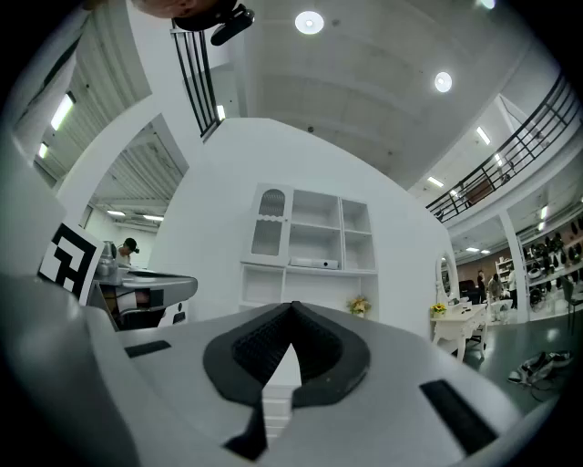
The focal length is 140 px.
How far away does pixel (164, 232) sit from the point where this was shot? Close to 107.8 cm.
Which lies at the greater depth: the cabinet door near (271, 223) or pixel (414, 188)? Pixel (414, 188) is further.
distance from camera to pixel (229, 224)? Around 117.9 cm.
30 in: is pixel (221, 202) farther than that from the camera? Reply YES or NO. YES
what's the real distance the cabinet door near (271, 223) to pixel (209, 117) Around 236.8 cm.
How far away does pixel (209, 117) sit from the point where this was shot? I'd say 166.9 cm.
